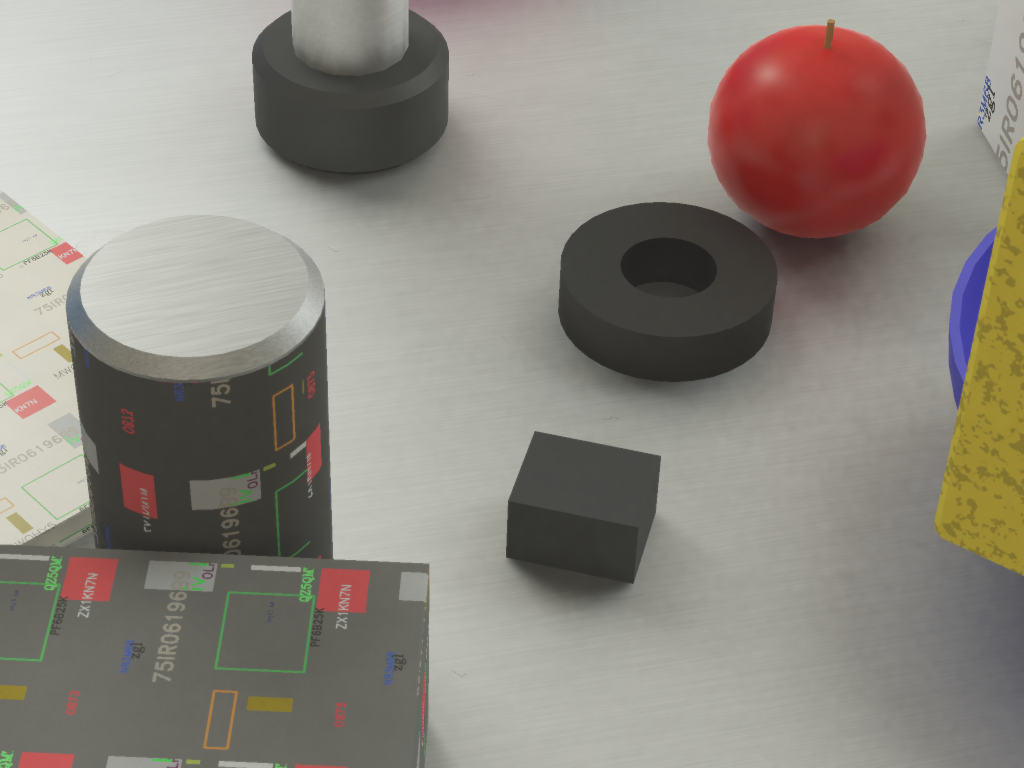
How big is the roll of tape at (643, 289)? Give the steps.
Actual span ≈ 7.0 cm
Edges: (560, 282), (774, 301)
Span in the image = √((774 - 560)² + (301 - 282)²) = 215 px
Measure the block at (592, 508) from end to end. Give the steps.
Actual span ≈ 4.2 cm
Edges: (511, 492), (652, 520)
Span in the image = √((652 - 511)² + (520 - 492)²) = 144 px
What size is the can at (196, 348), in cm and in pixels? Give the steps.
Actual span ≈ 8.9 cm
Edges: (192, 215), (203, 552)
Span in the image = √((203 - 192)² + (552 - 215)²) = 337 px
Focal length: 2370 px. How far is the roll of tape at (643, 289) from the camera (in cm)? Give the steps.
Distance from the camera = focal length × actual span / span in the image = 2370 × 7.0 / 215 = 77.2 cm
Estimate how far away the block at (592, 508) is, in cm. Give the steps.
Distance from the camera = focal length × actual span / span in the image = 2370 × 4.2 / 144 = 69.1 cm
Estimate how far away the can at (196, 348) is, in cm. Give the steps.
Distance from the camera = focal length × actual span / span in the image = 2370 × 8.9 / 337 = 62.6 cm
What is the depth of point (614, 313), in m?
0.76
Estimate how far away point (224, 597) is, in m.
0.60
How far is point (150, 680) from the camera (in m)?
0.58
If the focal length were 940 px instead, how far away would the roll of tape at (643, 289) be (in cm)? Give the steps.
Distance from the camera = focal length × actual span / span in the image = 940 × 7.0 / 215 = 30.6 cm
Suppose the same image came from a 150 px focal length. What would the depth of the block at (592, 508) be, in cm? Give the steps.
Distance from the camera = focal length × actual span / span in the image = 150 × 4.2 / 144 = 4.4 cm
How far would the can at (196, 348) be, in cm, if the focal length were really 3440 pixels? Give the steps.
Distance from the camera = focal length × actual span / span in the image = 3440 × 8.9 / 337 = 90.8 cm
